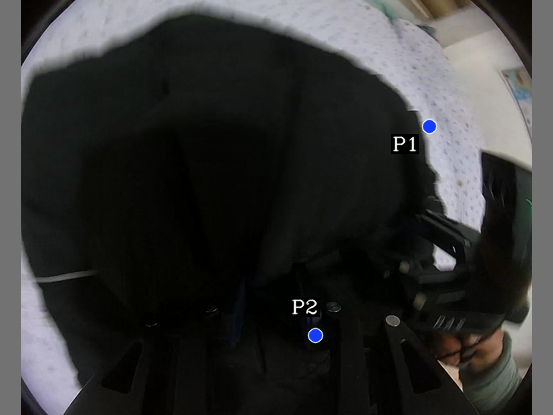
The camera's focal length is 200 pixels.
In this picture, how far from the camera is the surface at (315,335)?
6.7 cm
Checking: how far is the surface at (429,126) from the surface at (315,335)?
59.0 cm
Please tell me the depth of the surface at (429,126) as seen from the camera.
36.8 cm
